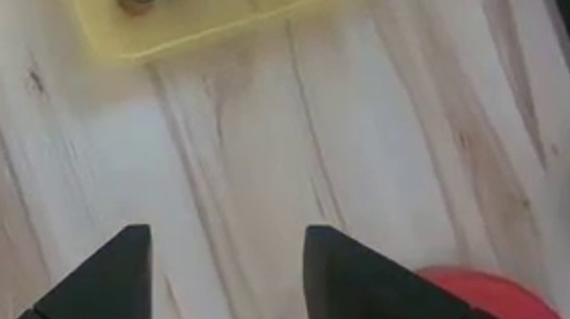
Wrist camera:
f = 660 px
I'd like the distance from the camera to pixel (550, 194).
39.9 cm
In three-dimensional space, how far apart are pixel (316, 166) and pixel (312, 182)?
0.9 cm
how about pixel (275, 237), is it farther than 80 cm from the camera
no
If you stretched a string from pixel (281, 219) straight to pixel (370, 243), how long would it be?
5.1 cm
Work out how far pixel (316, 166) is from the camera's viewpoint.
34.7 cm
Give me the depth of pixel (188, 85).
32.5 cm
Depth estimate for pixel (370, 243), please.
35.5 cm
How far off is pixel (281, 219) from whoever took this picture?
33.8 cm
